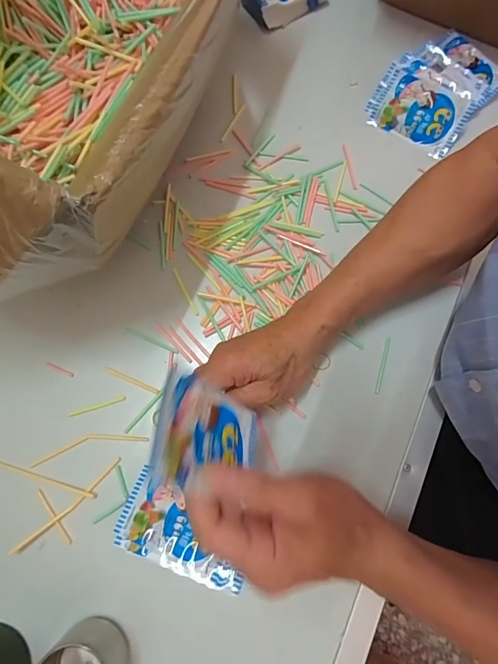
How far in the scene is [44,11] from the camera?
350 millimetres

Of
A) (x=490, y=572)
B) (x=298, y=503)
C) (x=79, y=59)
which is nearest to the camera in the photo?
(x=298, y=503)

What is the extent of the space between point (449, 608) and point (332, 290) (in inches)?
9.47

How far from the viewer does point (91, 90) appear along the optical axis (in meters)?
0.353

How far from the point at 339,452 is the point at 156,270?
10.83 inches

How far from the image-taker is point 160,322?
0.409 metres

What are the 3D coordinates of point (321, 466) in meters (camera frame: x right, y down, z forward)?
(0.070, 0.129, 0.363)

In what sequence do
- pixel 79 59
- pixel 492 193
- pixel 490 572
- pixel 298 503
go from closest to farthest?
pixel 298 503, pixel 490 572, pixel 492 193, pixel 79 59

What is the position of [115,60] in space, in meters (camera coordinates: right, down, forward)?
(-0.128, -0.261, 0.362)

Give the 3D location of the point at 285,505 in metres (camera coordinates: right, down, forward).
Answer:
(0.022, 0.104, 0.227)

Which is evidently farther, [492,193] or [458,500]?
[458,500]

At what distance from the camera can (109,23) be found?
359mm

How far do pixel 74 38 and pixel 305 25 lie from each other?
335 millimetres

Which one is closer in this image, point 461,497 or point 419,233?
point 419,233

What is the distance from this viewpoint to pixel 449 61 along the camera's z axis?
47.9cm

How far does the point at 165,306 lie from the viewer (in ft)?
1.355

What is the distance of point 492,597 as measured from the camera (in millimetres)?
243

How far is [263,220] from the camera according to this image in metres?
0.431

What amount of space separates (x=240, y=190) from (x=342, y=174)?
0.124 meters

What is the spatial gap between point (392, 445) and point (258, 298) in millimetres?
203

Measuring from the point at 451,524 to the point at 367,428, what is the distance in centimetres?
13.5

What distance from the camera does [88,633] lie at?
1.021 ft

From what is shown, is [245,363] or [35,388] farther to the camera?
[35,388]
